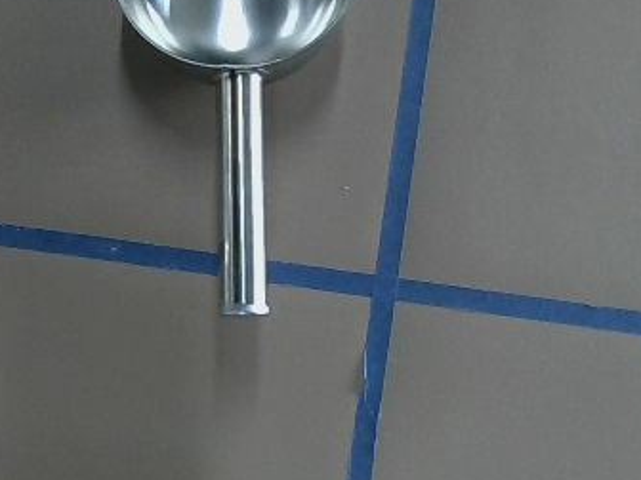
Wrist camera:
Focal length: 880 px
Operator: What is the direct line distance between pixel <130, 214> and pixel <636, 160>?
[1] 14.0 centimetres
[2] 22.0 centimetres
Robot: 2
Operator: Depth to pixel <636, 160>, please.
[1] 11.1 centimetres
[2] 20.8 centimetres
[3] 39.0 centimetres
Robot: 3
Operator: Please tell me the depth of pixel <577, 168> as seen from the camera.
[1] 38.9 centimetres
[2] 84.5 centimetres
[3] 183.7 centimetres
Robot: 1
